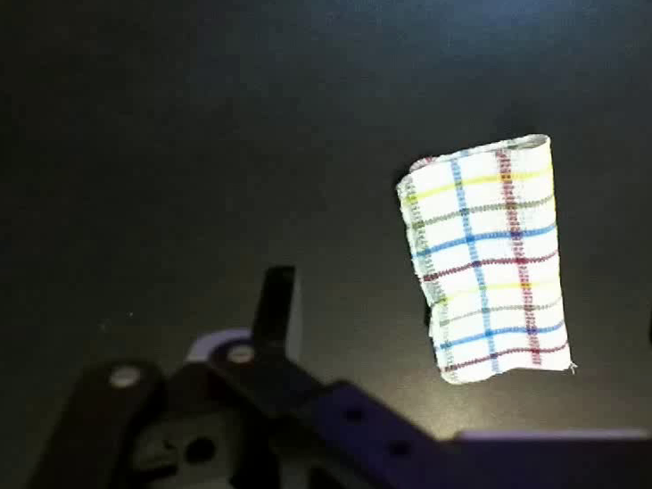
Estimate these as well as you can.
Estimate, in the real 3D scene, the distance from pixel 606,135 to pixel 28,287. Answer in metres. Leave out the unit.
0.533
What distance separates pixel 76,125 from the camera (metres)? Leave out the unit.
0.535
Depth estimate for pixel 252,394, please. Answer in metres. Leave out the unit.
0.106
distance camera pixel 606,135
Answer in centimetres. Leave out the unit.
58.1
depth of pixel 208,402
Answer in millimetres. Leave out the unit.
112
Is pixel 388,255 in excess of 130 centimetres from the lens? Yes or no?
No.
